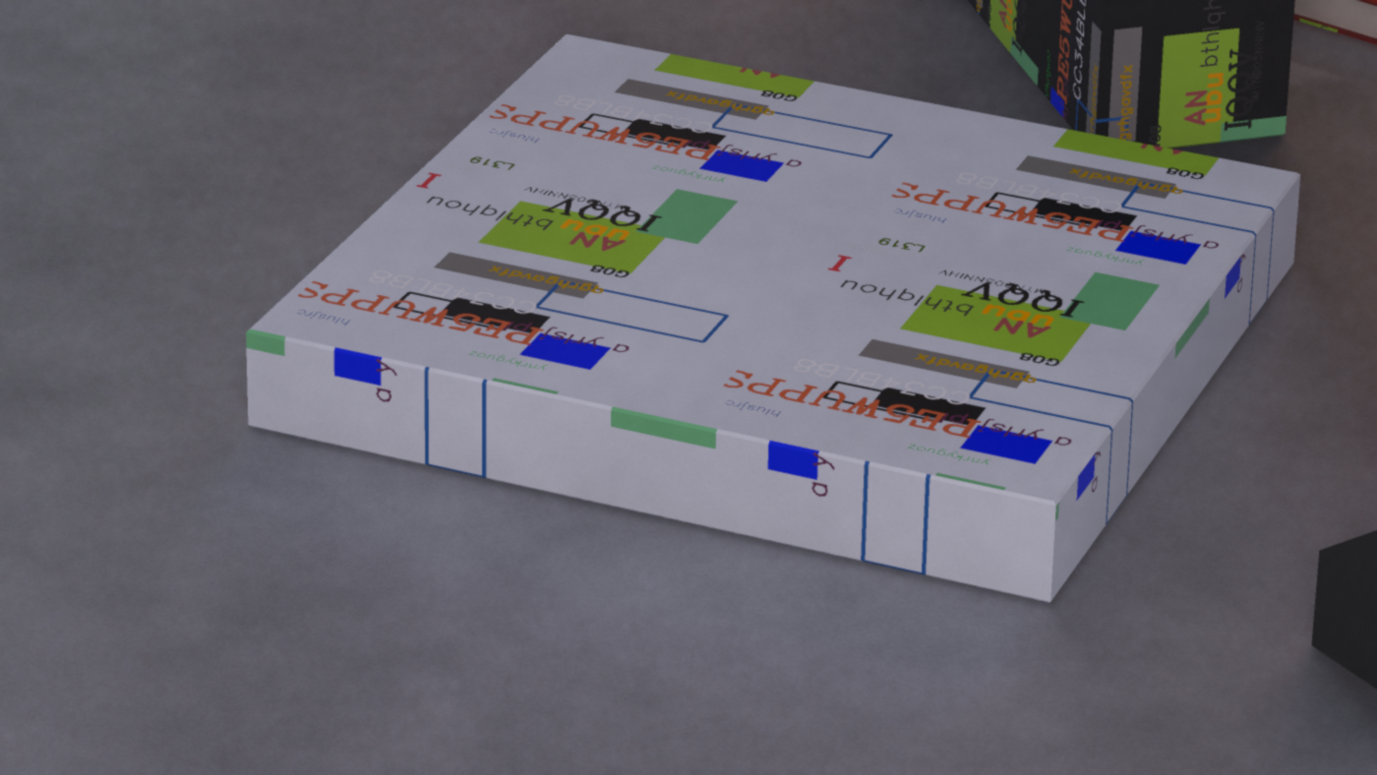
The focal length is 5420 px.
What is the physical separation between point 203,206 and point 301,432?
139 millimetres

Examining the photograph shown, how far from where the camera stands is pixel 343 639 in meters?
1.300

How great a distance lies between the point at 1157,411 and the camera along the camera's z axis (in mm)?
1378

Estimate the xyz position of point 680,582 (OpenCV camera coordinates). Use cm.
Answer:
(-0.2, 4.8, 132.6)

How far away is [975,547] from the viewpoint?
52.01 inches

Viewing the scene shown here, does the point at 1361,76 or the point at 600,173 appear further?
the point at 1361,76

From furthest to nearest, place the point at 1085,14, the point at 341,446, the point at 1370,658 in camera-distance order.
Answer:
the point at 1085,14 → the point at 341,446 → the point at 1370,658

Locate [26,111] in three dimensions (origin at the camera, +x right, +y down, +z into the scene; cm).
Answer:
(-19.0, -7.9, 155.7)

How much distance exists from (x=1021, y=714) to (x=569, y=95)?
30.1 centimetres

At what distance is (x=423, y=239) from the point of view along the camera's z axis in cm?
142.6

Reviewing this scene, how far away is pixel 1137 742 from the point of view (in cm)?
126.5

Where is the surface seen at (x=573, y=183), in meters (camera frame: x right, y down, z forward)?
(-0.031, -0.055, 1.457)

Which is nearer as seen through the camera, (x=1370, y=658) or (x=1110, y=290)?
(x=1370, y=658)

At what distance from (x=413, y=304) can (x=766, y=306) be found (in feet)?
0.298

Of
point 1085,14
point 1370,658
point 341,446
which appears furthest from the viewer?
point 1085,14

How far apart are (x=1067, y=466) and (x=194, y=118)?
0.344 m

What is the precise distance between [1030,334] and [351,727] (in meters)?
0.224

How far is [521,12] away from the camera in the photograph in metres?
1.624

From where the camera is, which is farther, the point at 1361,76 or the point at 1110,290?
the point at 1361,76

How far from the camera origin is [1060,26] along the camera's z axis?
5.103 ft

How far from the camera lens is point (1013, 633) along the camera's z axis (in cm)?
130.7

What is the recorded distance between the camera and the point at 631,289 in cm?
140.2

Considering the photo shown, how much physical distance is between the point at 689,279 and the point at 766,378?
5.7cm
